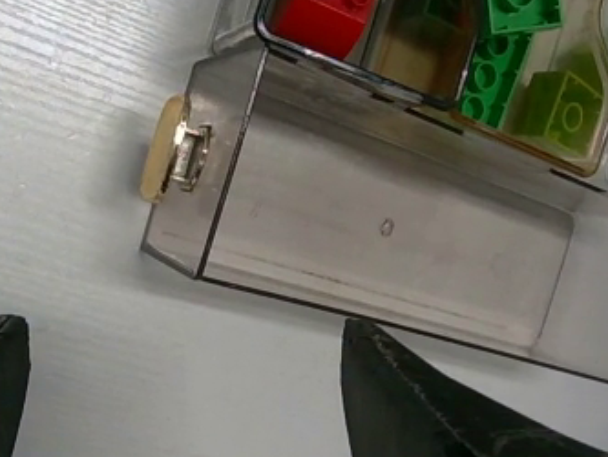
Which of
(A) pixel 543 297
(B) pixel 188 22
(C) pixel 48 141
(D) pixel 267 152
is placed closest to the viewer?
(C) pixel 48 141

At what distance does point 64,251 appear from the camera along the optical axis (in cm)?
26.8

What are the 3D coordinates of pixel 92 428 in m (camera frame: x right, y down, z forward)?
(-0.086, 0.081, 0.281)

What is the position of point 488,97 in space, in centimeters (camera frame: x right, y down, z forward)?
(8.4, -6.0, 34.7)

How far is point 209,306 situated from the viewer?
30.0 cm

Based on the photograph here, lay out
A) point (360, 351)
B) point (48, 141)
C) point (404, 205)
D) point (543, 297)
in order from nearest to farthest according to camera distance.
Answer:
point (360, 351), point (48, 141), point (404, 205), point (543, 297)

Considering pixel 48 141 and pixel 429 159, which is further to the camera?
pixel 429 159

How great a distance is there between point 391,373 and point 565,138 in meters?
0.241

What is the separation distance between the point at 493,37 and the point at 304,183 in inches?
4.45

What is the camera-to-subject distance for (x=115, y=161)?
0.899 ft

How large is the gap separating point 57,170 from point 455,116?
148 millimetres

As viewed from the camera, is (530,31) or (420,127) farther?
(530,31)

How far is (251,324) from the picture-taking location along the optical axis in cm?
31.1

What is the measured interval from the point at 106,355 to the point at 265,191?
0.313 feet

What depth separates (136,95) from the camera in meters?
0.276

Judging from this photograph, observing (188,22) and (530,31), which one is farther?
(530,31)

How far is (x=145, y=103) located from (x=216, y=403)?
5.13 inches

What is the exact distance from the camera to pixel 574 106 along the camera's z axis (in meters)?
0.324

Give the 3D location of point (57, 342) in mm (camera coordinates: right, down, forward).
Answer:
(-97, 45, 270)

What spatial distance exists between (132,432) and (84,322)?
52 millimetres

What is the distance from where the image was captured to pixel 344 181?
324 mm

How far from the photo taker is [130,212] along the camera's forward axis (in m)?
0.279

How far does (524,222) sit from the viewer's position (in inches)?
14.90
